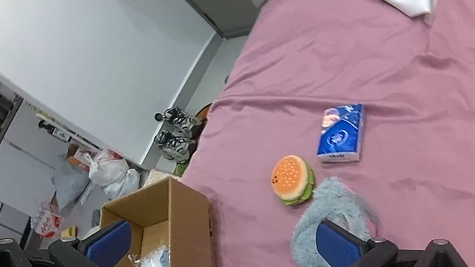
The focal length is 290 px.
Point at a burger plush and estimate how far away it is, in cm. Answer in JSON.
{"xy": [293, 180], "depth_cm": 32.3}
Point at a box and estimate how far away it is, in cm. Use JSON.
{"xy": [172, 207], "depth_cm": 34.1}
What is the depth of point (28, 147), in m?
1.986
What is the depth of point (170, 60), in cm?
148.5
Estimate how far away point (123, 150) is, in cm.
137.9
